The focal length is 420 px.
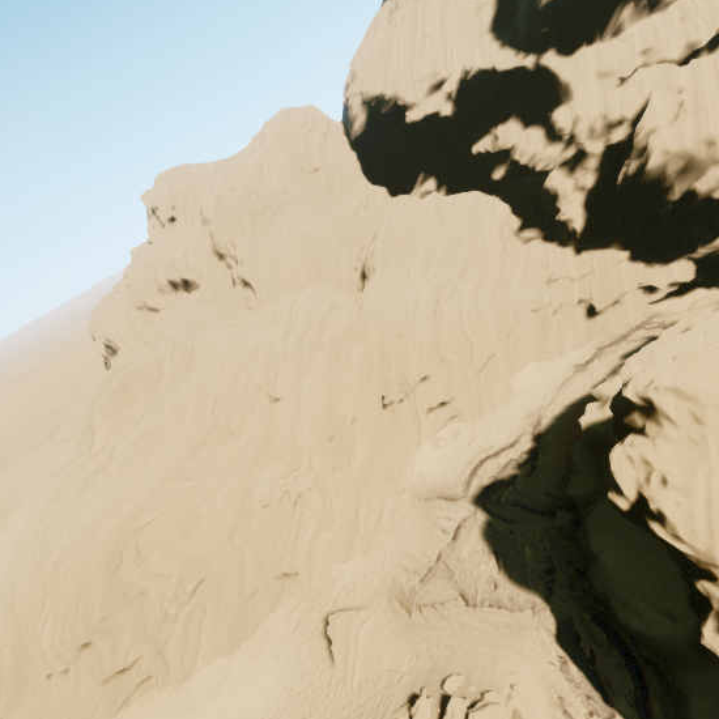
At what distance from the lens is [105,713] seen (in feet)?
78.3

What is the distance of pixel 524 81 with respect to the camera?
116 ft

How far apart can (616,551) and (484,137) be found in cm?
3581

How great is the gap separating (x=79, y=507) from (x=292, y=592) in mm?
14439

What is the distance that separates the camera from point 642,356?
24.0m

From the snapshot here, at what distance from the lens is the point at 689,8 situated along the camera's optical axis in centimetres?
2797

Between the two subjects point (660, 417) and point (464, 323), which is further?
point (464, 323)

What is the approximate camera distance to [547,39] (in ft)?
108

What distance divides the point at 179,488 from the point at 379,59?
45.8 m

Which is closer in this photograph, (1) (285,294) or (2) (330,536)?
(2) (330,536)

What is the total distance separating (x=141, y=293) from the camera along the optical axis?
4508 cm

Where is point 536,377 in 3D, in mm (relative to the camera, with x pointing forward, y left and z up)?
(34619, -14242, -1342)

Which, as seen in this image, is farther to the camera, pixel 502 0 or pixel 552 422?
pixel 502 0

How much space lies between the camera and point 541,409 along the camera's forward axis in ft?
107

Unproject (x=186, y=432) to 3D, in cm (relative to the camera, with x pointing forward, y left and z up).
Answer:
(2977, 1250, -515)

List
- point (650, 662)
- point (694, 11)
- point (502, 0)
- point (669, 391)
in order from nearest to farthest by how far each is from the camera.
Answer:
1. point (669, 391)
2. point (650, 662)
3. point (694, 11)
4. point (502, 0)

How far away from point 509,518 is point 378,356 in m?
14.5

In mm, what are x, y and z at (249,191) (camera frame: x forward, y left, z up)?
(45806, 12535, 18991)

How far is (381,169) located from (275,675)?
49.0 metres

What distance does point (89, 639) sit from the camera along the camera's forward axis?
75.2 feet

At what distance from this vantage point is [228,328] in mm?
38133

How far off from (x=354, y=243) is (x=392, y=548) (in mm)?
29956

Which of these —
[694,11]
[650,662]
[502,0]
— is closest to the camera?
[650,662]
